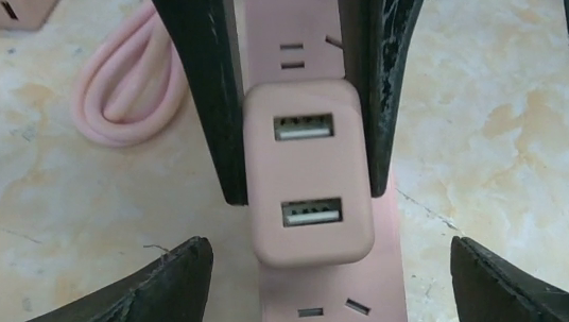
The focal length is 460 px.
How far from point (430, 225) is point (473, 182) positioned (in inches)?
1.35

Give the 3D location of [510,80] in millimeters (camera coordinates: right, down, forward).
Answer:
(127, -46, 250)

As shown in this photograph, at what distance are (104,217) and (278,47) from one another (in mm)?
109

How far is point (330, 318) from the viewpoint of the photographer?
0.439 feet

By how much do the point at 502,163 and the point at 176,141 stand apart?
158mm

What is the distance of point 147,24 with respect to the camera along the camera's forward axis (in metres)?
0.27

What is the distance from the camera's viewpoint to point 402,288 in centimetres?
13.7

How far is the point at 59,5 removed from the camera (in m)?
0.29

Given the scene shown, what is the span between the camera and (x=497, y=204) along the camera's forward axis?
0.20 metres

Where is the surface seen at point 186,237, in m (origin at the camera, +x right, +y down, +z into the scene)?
(-0.040, 0.032, 0.193)

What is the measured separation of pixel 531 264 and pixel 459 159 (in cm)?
5.9

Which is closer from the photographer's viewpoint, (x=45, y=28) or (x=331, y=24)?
(x=331, y=24)

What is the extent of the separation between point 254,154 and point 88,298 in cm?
4.5

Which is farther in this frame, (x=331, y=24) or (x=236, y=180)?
(x=331, y=24)

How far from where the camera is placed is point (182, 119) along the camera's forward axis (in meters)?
0.23

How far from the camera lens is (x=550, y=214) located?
197mm

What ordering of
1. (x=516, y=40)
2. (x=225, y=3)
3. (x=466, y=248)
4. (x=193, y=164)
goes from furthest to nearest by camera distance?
(x=516, y=40), (x=193, y=164), (x=466, y=248), (x=225, y=3)

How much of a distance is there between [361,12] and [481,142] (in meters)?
0.16

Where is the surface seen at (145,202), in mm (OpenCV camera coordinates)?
(-59, 18, 204)

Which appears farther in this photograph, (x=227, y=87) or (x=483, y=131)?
(x=483, y=131)

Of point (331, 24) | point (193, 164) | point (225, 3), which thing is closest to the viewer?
point (225, 3)

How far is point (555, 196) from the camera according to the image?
20.3 centimetres

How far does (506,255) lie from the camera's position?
0.18 meters
